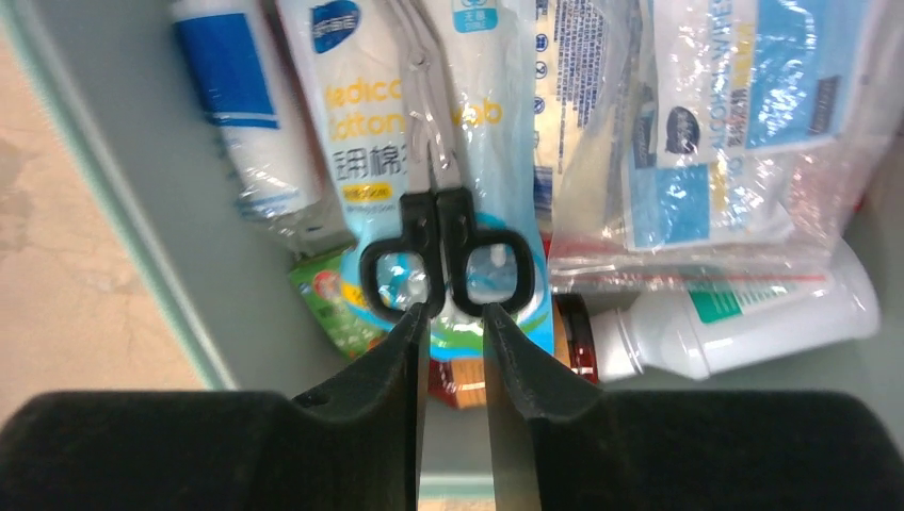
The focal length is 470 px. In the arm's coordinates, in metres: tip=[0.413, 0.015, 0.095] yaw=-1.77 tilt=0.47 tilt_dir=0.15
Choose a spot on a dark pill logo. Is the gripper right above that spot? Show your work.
Dark pill logo: at (682, 128)
Spot straight below the gripper: (463, 288)
Offset right in the image: about 0.064 m
Offset up in the image: about 0.056 m
Image right, in the arm's axes = (cos(yaw), sin(yaw)) = (cos(-1.77), sin(-1.77)) = (-0.198, -0.980)
Image up, in the arm's axes = (-sin(yaw), cos(yaw)) = (0.980, -0.198)
Move = offset right * image right + offset up * image up = 0.064 * (-0.198, -0.980) + 0.056 * (0.980, -0.198) = (0.042, -0.074) m
New position = tip + move = (0.413, 0.015) + (0.042, -0.074) = (0.455, -0.059) m
Distance to move = sqrt(0.042^2 + (-0.074)^2) = 0.085 m
Lined up (within 0.02 m)? 0.085 >= 0.02, so no
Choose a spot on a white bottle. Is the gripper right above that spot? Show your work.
White bottle: at (692, 334)
Spot straight below the gripper: (463, 288)
Offset right in the image: about 0.085 m
Offset up in the image: about -0.022 m
Image right, in the arm's axes = (cos(yaw), sin(yaw)) = (cos(-1.77), sin(-1.77)) = (-0.198, -0.980)
Image up, in the arm's axes = (-sin(yaw), cos(yaw)) = (0.980, -0.198)
Move = offset right * image right + offset up * image up = 0.085 * (-0.198, -0.980) + (-0.022) * (0.980, -0.198) = (-0.038, -0.079) m
New position = tip + move = (0.413, 0.015) + (-0.038, -0.079) = (0.375, -0.064) m
Distance to move = sqrt((-0.038)^2 + (-0.079)^2) = 0.088 m
Lined up (within 0.02 m)? 0.088 >= 0.02, so no
